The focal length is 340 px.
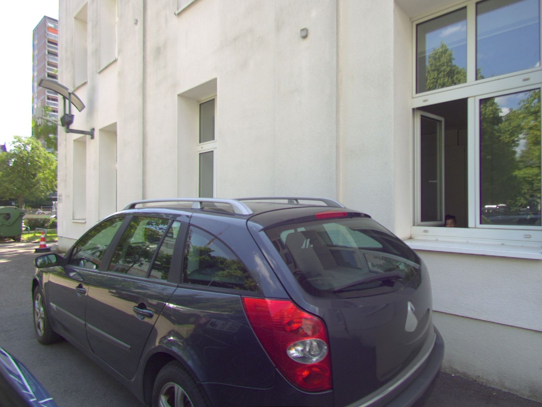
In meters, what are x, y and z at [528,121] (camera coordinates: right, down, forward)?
(5.12, -1.58, 6.50)

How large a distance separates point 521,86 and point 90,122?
9.34m

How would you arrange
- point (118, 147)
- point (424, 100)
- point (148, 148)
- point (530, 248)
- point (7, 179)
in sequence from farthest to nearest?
point (7, 179), point (118, 147), point (148, 148), point (424, 100), point (530, 248)

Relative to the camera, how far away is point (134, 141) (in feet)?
22.7

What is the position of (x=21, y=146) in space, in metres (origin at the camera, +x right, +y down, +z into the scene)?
(-38.43, -8.54, 53.84)

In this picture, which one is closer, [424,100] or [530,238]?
[530,238]

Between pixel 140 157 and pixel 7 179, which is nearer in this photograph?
pixel 140 157

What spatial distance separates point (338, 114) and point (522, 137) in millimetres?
4970

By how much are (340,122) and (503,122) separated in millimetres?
5373

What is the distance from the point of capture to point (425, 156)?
11.3 ft

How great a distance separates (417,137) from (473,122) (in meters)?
0.53

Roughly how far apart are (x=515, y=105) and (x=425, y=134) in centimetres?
372

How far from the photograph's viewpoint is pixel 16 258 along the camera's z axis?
9467 mm

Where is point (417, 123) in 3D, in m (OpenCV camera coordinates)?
(1.49, -0.79, 3.39)

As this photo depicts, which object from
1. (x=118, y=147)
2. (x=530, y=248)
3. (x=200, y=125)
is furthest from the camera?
(x=118, y=147)

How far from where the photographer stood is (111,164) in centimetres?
877

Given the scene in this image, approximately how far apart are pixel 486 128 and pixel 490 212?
0.73 m

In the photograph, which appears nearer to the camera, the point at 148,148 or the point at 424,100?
the point at 424,100

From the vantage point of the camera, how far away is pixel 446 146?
369 cm

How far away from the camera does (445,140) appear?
3.69 m

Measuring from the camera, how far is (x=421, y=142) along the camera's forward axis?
3440 millimetres

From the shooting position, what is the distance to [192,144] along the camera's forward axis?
6.10 m

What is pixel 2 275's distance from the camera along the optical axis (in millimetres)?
7208
